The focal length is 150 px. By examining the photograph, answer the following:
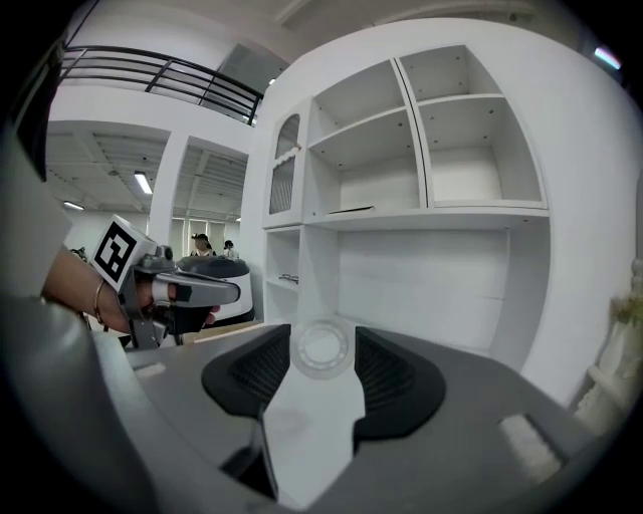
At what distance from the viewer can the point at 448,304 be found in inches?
17.31

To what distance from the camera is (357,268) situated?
0.686 m

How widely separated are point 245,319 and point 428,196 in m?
1.295

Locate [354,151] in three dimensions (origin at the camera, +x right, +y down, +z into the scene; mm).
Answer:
(121, -418, 550)

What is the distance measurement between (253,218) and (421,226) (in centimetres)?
141.4

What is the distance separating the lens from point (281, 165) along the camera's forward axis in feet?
2.119

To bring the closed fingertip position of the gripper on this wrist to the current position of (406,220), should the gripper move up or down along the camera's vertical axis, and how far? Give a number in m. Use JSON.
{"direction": "up", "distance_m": 0.142}

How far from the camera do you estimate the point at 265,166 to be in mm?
1276

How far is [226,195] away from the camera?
3597 millimetres

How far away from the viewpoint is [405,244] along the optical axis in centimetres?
55.1

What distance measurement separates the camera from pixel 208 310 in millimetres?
175

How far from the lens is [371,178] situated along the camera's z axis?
24.75 inches

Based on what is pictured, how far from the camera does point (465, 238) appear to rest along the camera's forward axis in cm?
41.0

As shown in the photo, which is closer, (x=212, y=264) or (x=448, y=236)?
(x=448, y=236)

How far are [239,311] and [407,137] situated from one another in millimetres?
1373

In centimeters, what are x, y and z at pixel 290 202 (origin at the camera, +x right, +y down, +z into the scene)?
(-13.6, -20.1, 58.0)

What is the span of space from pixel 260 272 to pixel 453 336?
4.435 feet

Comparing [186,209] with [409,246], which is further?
[186,209]

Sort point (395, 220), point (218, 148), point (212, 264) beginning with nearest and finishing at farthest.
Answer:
point (395, 220), point (212, 264), point (218, 148)

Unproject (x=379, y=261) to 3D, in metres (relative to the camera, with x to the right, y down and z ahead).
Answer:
(0.231, 0.038, 0.620)

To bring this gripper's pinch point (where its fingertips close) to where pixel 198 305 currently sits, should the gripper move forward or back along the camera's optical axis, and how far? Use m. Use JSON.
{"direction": "forward", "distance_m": 0.034}

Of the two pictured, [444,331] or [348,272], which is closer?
[444,331]

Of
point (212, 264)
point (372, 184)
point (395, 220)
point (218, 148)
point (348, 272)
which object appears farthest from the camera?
point (218, 148)

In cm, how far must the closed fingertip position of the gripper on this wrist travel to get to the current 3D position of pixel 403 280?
55.1

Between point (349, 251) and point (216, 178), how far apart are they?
3406mm

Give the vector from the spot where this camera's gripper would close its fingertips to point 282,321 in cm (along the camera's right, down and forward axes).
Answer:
(-22.4, 32.8, 66.7)

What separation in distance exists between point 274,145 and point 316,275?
72.1 cm
